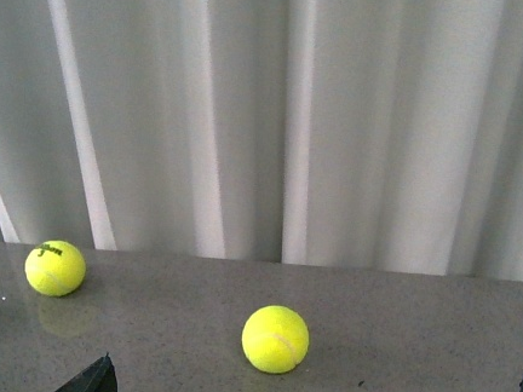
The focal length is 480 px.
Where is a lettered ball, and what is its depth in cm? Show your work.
Location: (56, 266)
Edge pixels: (55, 241), (55, 295)
Size in pixels = 295 − 241 = 54 px
Actual size ≈ 6.7 cm
Depth = focal length × actual size ÷ size in pixels = 480 × 6.7 ÷ 54 = 59.6 cm
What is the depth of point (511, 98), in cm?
57.0
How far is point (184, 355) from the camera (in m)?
0.517
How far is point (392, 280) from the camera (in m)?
0.657
